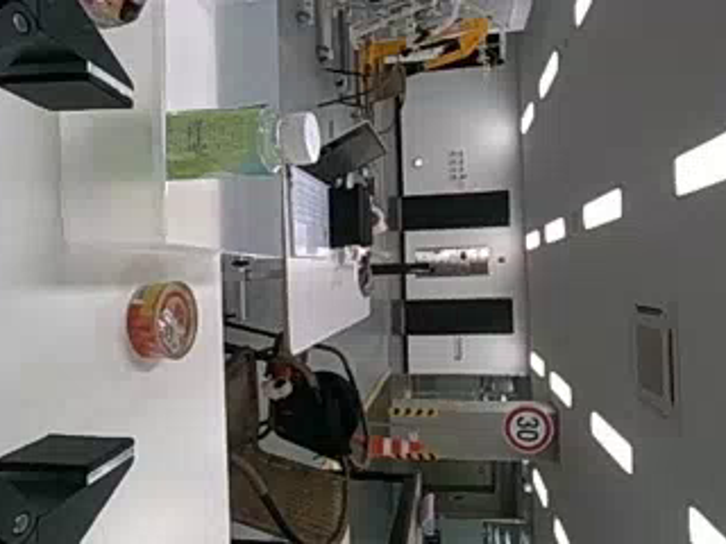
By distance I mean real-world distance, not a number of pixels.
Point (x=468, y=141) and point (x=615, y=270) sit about 3.15m from each other.
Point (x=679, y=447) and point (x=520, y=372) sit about 3.43m from each other.
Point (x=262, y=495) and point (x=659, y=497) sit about 3.53m from each other.
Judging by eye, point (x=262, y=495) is 1.21m from the camera.
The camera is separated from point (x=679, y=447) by 3.30m.
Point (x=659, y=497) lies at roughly 3.56m from the camera.
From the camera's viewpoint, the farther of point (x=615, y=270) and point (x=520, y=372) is point (x=520, y=372).
